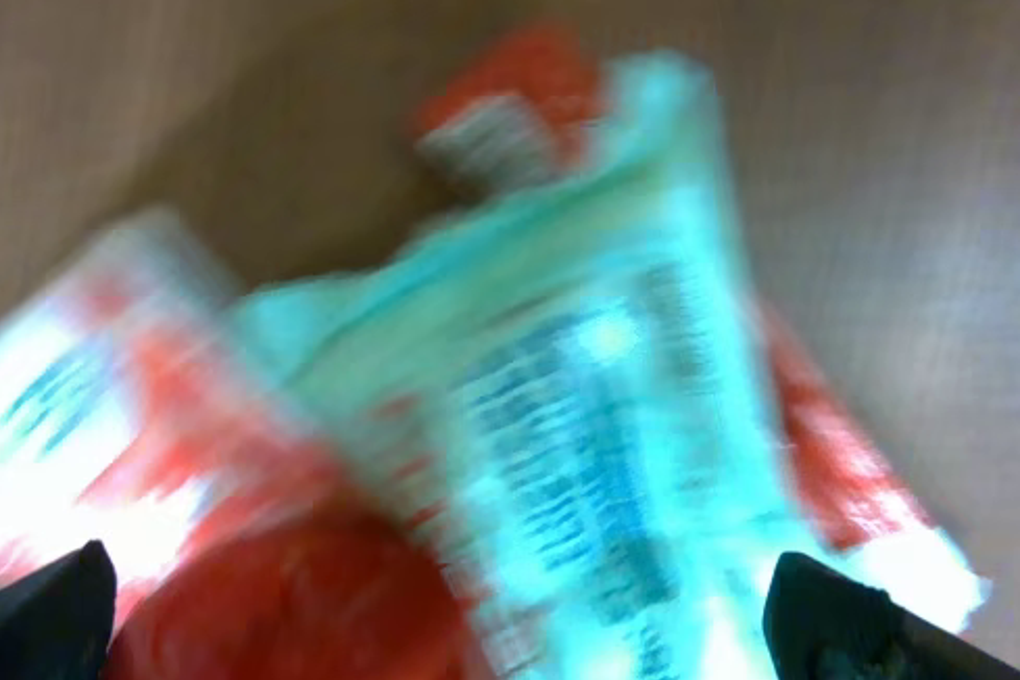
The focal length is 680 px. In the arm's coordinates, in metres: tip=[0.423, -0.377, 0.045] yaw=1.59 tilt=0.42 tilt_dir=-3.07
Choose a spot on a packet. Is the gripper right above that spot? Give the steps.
Packet: at (101, 430)
Spot straight below the gripper: (445, 499)
Offset right in the image ≈ -0.071 m
Offset up in the image ≈ 0.014 m
Image right, in the arm's axes = (cos(yaw), sin(yaw)) = (cos(1.59), sin(1.59)) = (-0.019, 1.000)
Image up, in the arm's axes = (-sin(yaw), cos(yaw)) = (-1.000, -0.019)
Move = offset right × image right + offset up × image up = -0.071 × (-0.019, 1.000) + 0.014 × (-1.000, -0.019) = (-0.013, -0.071) m
Target = tip + move = (0.423, -0.377) + (-0.013, -0.071) = (0.410, -0.448) m
Distance to move = √((-0.013)² + (-0.071)²) = 0.072 m
Lined up (within 0.02 m)? 0.072 ≥ 0.02, so no
